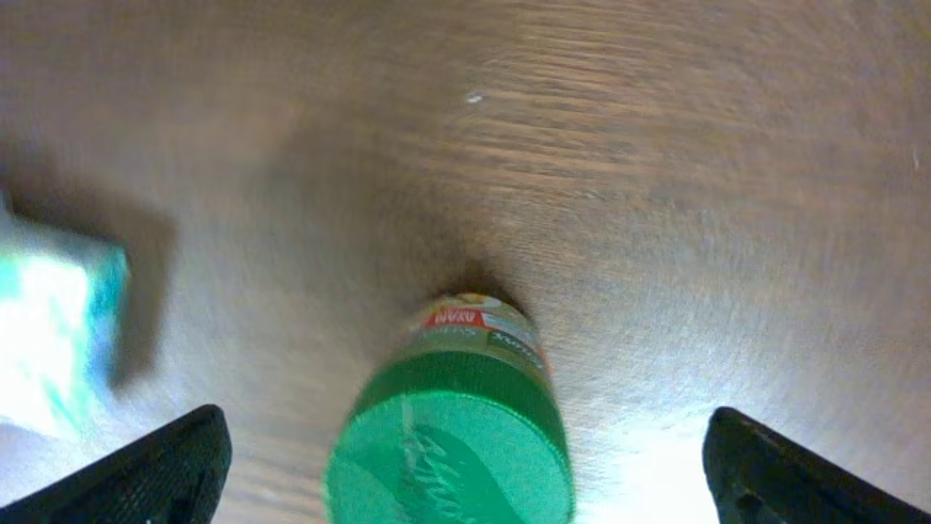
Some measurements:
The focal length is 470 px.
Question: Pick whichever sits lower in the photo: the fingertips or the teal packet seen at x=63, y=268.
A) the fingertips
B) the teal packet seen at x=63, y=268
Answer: A

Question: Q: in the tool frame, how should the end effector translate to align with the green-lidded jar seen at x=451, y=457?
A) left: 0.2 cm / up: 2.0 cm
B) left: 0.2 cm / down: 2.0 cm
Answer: B

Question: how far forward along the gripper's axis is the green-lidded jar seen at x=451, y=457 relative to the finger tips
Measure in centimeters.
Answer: 1.3 cm

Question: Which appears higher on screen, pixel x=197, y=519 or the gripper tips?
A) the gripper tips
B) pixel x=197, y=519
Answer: A

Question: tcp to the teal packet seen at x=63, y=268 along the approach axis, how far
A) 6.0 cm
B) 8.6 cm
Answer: B

